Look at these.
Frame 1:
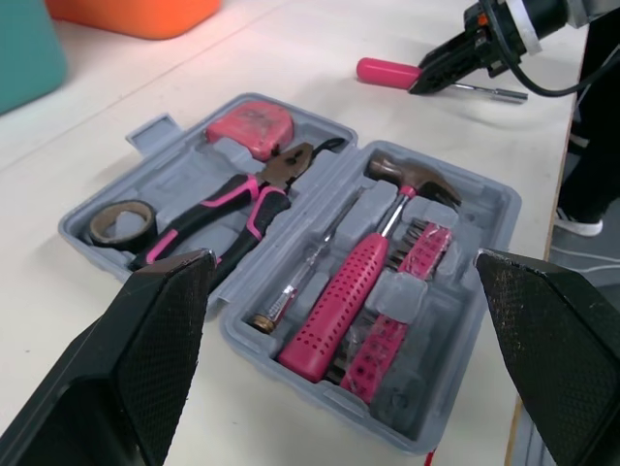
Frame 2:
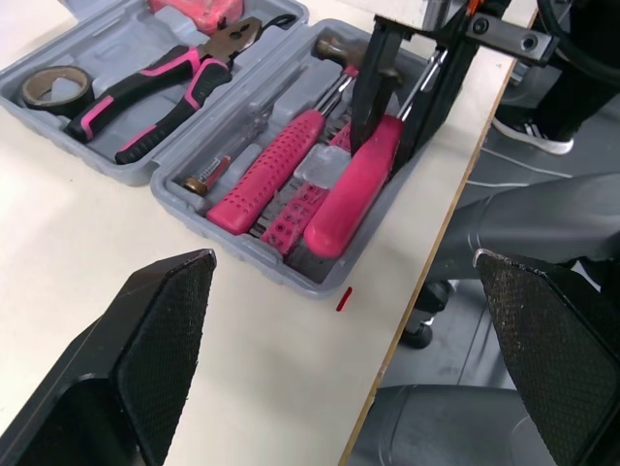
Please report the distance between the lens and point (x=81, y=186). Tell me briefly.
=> 9.0 in from the camera.
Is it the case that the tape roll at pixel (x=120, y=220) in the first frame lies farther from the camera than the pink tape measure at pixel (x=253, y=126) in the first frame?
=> no
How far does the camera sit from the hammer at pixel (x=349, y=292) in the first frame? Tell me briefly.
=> Depth: 8.7 in.
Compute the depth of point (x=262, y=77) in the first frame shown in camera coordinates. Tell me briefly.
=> Around 16.2 in.
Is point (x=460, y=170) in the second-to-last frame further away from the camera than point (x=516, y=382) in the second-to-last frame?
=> yes
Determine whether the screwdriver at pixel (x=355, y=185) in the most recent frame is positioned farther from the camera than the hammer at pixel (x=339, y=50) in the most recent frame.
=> no
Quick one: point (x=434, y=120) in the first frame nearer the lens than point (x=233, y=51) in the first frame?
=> yes
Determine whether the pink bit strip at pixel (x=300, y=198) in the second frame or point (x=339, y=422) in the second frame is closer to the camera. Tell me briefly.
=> Going with point (x=339, y=422) in the second frame.
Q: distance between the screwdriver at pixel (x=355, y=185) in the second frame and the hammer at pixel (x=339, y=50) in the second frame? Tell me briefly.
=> 5.6 in
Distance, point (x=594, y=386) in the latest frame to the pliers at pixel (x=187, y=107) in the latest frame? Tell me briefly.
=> 9.8 in
